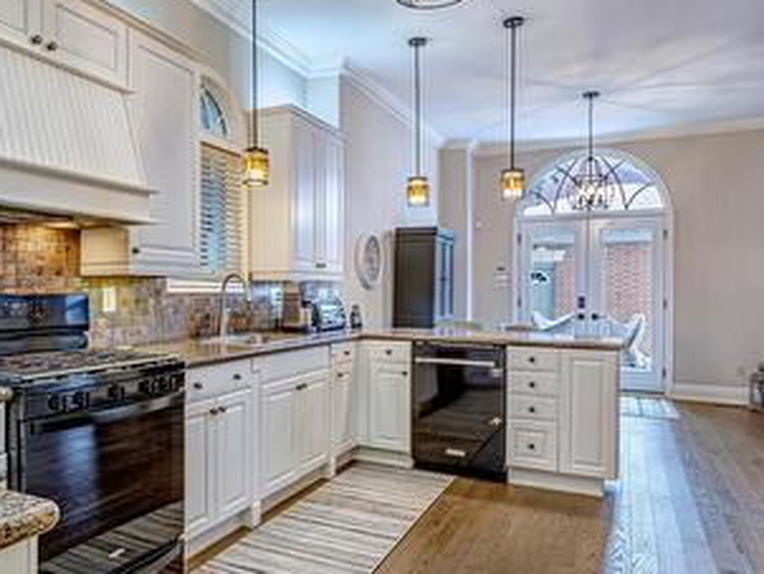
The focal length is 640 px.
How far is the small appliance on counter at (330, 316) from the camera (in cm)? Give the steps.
Opposite edges: (312, 314), (348, 314)
Real size ≈ 25.9 cm
Size in pixels = 348 - 312 = 36 px
Distance from the camera = focal length · real size / size in pixels = 640 · 25.9 / 36 = 460.4 cm
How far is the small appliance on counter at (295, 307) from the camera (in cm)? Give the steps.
Opposite edges: (298, 282), (294, 331)
Real size ≈ 35.8 cm
Size in pixels = √((298 - 294)² + (331 - 282)²) = 49 px
Distance from the camera = focal length · real size / size in pixels = 640 · 35.8 / 49 = 467.6 cm
